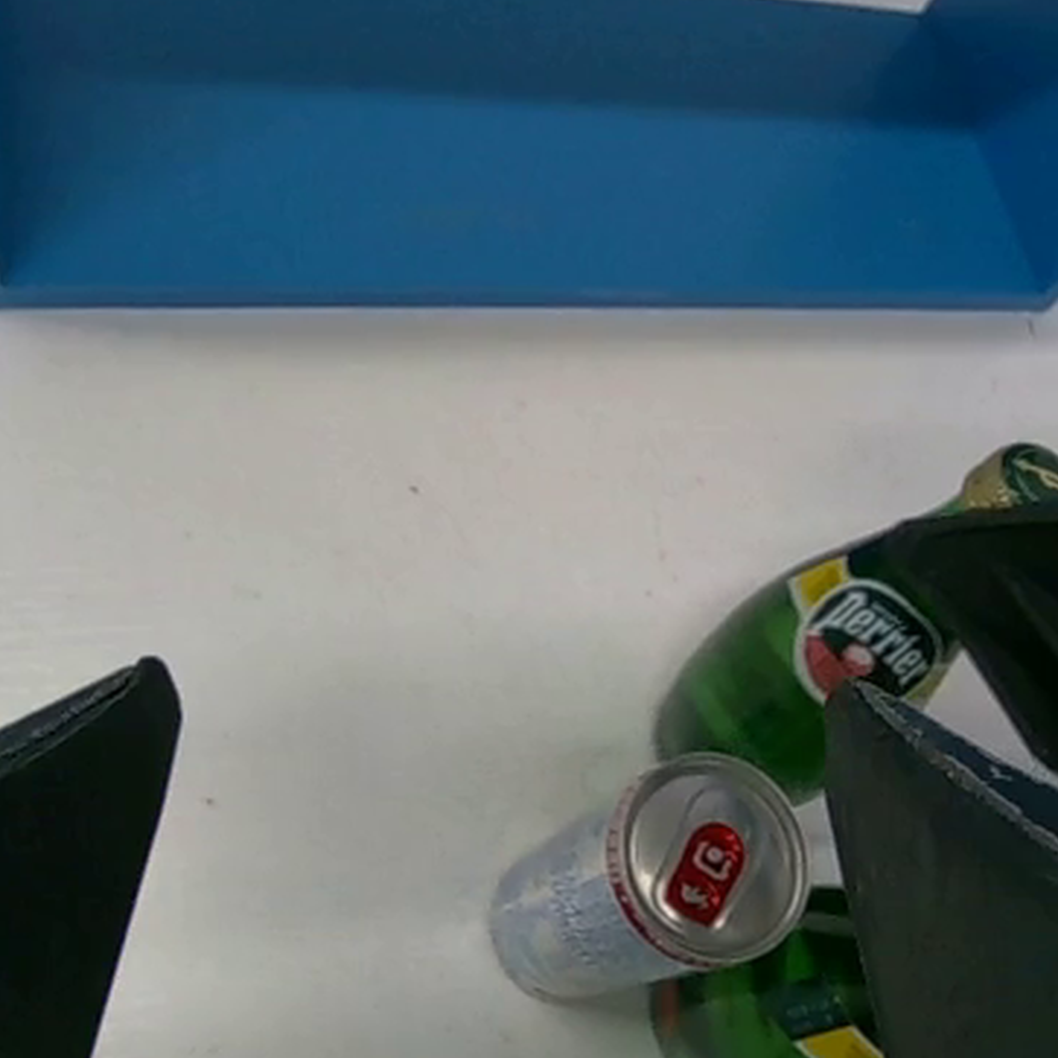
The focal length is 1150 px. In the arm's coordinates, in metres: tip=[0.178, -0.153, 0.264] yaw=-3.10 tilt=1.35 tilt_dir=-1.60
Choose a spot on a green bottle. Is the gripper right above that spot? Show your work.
Green bottle: at (852, 648)
Where the gripper would land: (285, 950)
Offset right in the picture ≈ 0.135 m
Offset up in the picture ≈ 0.073 m
Picture right, in the arm's axes = (cos(yaw), sin(yaw)) = (cos(-3.10), sin(-3.10)) = (-0.999, -0.042)
Picture up, in the arm's axes = (-sin(yaw), cos(yaw)) = (0.042, -0.999)
Move = offset right × picture right + offset up × picture up = 0.135 × (-0.999, -0.042) + 0.073 × (0.042, -0.999) = (-0.132, -0.079) m
Target = tip + move = (0.178, -0.153) + (-0.132, -0.079) = (0.046, -0.232) m
Distance to move = √((-0.132)² + (-0.079)²) = 0.154 m
Lined up (within 0.02 m)? 0.154 ≥ 0.02, so no
